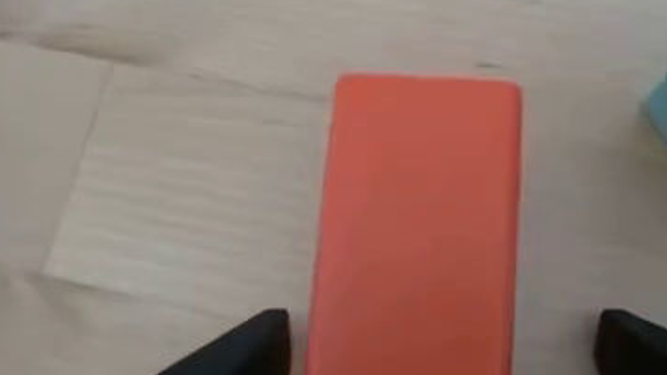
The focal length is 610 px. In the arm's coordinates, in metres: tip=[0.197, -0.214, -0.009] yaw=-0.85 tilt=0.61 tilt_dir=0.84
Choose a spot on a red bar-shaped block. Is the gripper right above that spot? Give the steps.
Red bar-shaped block: at (407, 277)
Going straight down, the gripper lands at: (453, 336)
Offset right in the picture ≈ -0.008 m
Offset up in the picture ≈ 0.007 m
Picture right, in the arm's axes = (cos(yaw), sin(yaw)) = (cos(-0.85), sin(-0.85)) = (0.660, -0.751)
Picture up, in the arm's axes = (-sin(yaw), cos(yaw)) = (0.751, 0.660)
Move = offset right · picture right + offset up · picture up = -0.008 · (0.660, -0.751) + 0.007 · (0.751, 0.660) = (0.000, 0.011) m
Goal = tip + move = (0.197, -0.214) + (0.000, 0.011) = (0.197, -0.203) m
Distance to move = √(0.000² + 0.011²) = 0.011 m
Lined up (within 0.02 m)? 0.011 < 0.02, so yes
